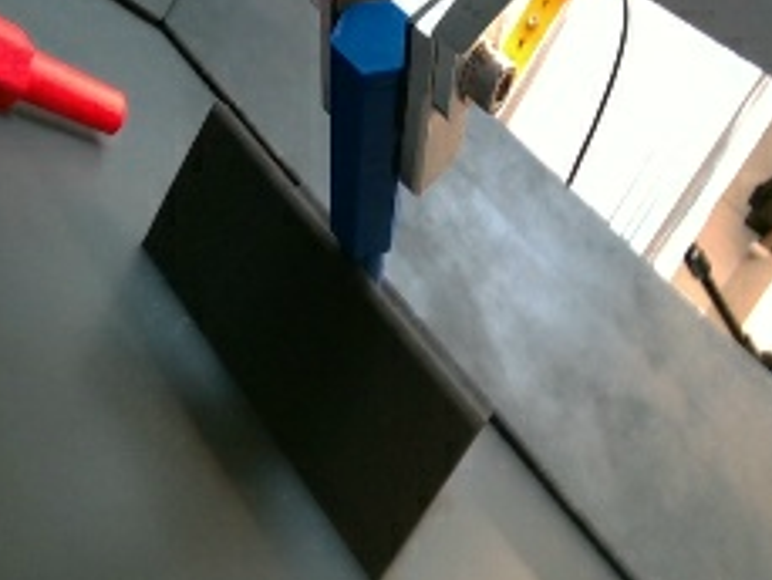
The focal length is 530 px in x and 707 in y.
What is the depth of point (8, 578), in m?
0.09
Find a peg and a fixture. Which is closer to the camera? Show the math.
Peg: pixel (365, 116), depth: about 12.6 cm
Fixture: pixel (288, 352), depth: about 16.6 cm
Depths: 12.6 < 16.6
Answer: peg
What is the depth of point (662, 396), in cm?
39.0
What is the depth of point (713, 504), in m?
0.35
